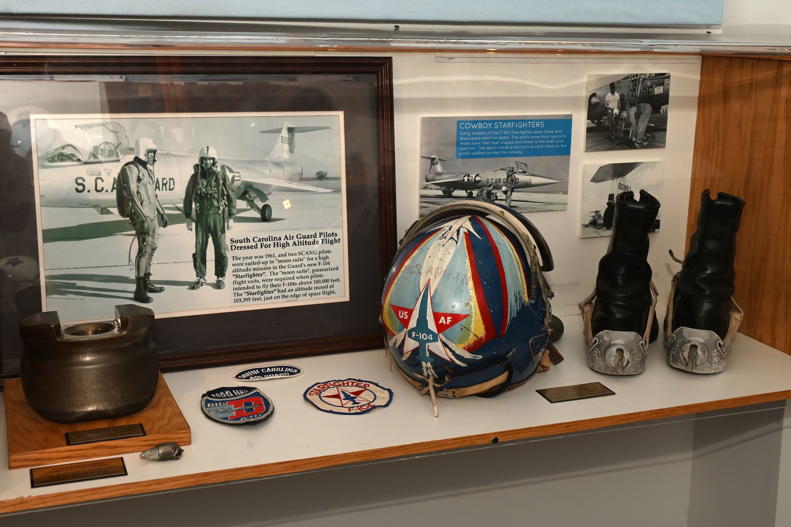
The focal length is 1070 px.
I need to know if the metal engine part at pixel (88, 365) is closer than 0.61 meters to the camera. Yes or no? No
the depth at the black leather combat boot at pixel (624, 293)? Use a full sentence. By my estimate, the black leather combat boot at pixel (624, 293) is 1.63 meters from the camera.
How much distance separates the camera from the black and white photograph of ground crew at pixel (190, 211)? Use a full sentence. From the viewpoint of this photo, the black and white photograph of ground crew at pixel (190, 211) is 1.61 meters away.
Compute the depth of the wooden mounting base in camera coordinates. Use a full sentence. The wooden mounting base is at a depth of 1.38 meters.
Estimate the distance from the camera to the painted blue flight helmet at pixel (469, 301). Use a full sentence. In this image, the depth of the painted blue flight helmet at pixel (469, 301) is roughly 1.45 meters.
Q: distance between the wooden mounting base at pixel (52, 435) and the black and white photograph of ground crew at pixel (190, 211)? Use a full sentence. The segment joining the wooden mounting base at pixel (52, 435) and the black and white photograph of ground crew at pixel (190, 211) has a length of 0.40 meters.
